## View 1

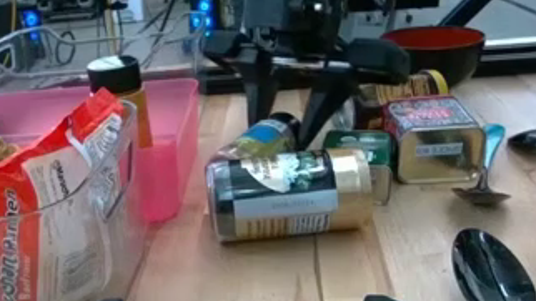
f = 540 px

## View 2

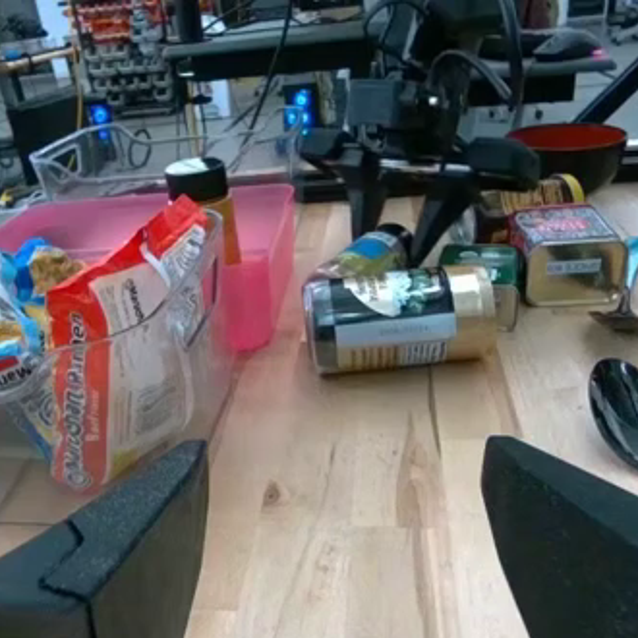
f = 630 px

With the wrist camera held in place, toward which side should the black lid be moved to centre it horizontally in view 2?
Right.
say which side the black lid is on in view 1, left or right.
Left.
